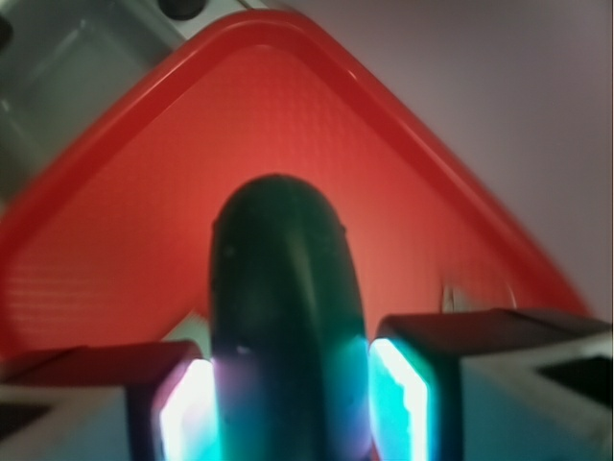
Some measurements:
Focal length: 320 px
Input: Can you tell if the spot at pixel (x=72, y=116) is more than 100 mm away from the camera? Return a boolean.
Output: True
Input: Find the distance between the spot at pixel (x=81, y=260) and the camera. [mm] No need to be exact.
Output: 205 mm.
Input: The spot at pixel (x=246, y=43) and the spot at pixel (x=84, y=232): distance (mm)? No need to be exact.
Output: 174 mm.
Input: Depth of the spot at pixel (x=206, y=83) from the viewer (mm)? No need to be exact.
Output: 220 mm.
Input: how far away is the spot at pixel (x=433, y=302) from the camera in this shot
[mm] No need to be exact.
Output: 226 mm.
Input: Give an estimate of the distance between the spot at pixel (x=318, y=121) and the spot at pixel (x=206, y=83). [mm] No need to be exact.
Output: 83 mm.
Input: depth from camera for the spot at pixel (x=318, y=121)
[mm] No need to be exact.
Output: 225 mm.
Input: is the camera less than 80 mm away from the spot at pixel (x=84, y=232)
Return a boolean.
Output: False
